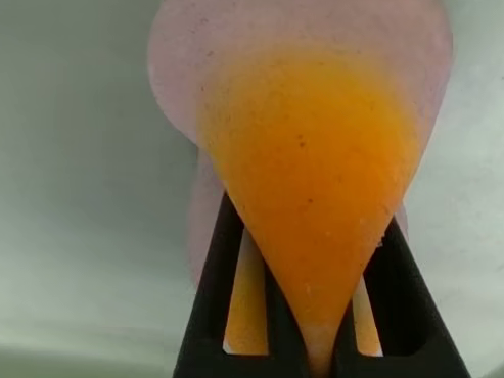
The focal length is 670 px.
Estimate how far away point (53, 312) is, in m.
0.168
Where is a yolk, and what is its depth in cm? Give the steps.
Pixel: (308, 124)
Edge pixels: (253, 236), (418, 161)
Span in the image = sqrt((418 - 253)**2 + (236 - 161)**2) = 181 px
Real span ~ 2.4 cm
Depth = focal length * real span / span in the image = 670 * 2.4 / 181 = 8.9 cm
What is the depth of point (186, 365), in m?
0.075
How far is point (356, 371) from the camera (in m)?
0.074
